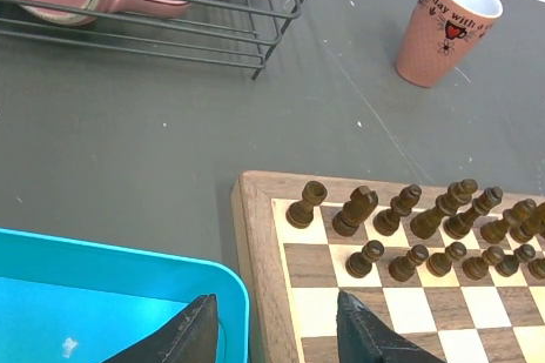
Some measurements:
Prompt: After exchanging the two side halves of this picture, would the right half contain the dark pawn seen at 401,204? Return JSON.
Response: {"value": "no"}

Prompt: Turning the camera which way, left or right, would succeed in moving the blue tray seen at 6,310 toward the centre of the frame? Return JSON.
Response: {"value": "left"}

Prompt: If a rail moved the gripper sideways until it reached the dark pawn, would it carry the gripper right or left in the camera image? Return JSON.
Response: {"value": "right"}

